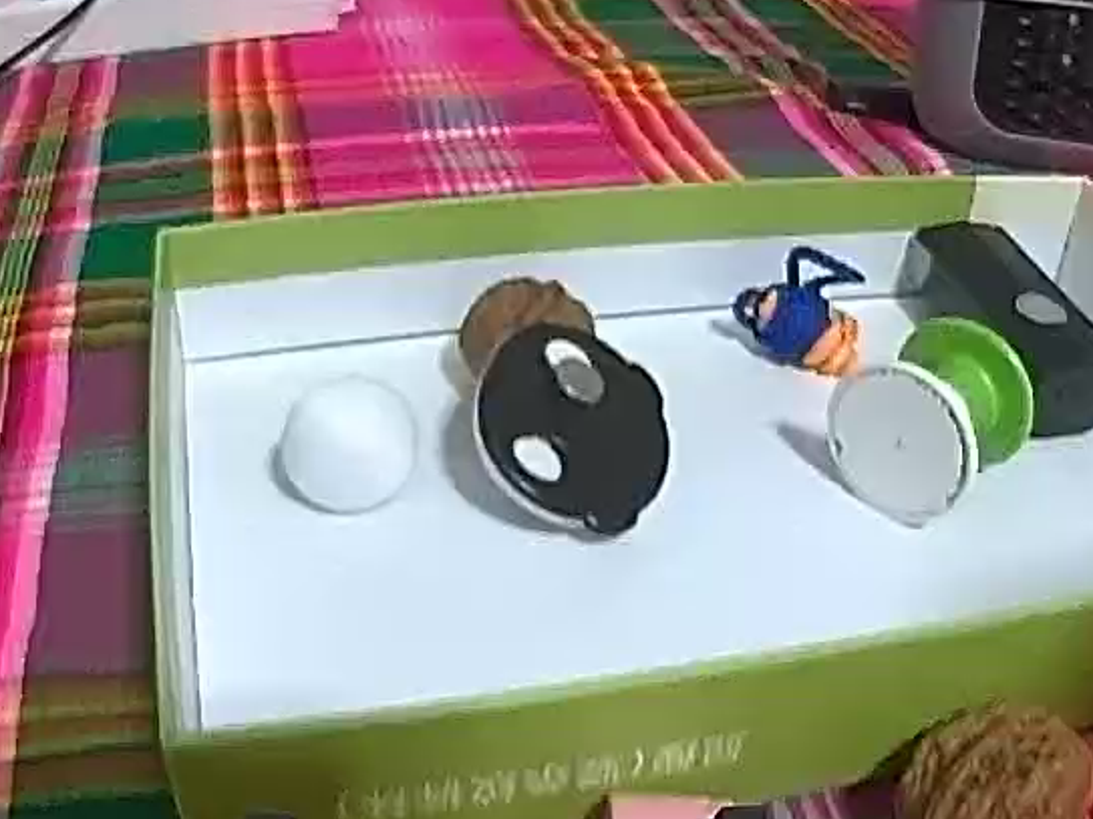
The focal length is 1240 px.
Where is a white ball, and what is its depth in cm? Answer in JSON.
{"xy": [353, 437], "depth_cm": 22.8}
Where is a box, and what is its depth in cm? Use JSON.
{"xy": [407, 646], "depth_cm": 21.3}
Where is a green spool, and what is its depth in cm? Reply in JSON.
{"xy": [967, 355], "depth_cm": 24.1}
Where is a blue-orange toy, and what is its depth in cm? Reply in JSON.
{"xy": [788, 318], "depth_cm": 27.3}
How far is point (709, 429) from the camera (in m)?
0.26
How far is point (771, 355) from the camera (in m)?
0.28
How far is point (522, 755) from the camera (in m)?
0.17
